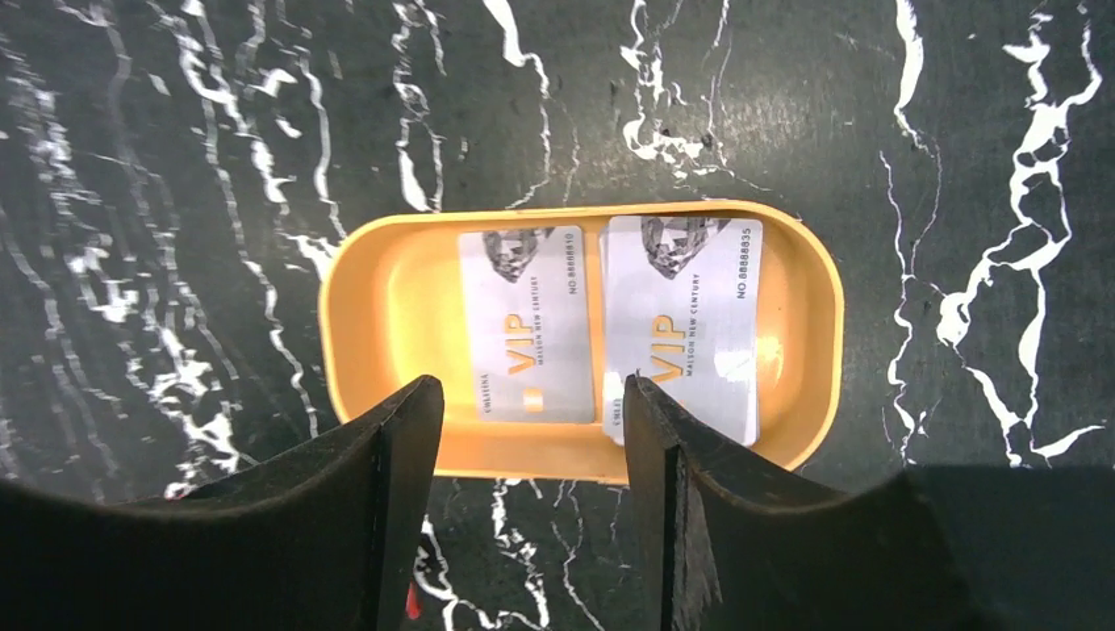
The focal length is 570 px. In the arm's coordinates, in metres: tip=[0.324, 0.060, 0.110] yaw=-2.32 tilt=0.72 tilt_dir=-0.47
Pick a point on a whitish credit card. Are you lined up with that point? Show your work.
Whitish credit card: at (521, 263)
Spot straight below the gripper: (587, 322)
Error right in the image ≈ -0.029 m
Error up in the image ≈ 0.024 m
Image right, in the arm's axes = (cos(yaw), sin(yaw)) = (cos(-2.32), sin(-2.32)) = (-0.681, -0.732)
Image up, in the arm's axes = (-sin(yaw), cos(yaw)) = (0.732, -0.681)
Move = error right · image right + error up · image up = -0.029 · (-0.681, -0.732) + 0.024 · (0.732, -0.681) = (0.037, 0.005) m
Target = tip + move = (0.324, 0.060) + (0.037, 0.005) = (0.361, 0.065) m
Length of the move = √(0.037² + 0.005²) = 0.037 m
Lined up (within 0.02 m)? 0.037 ≥ 0.02, so no
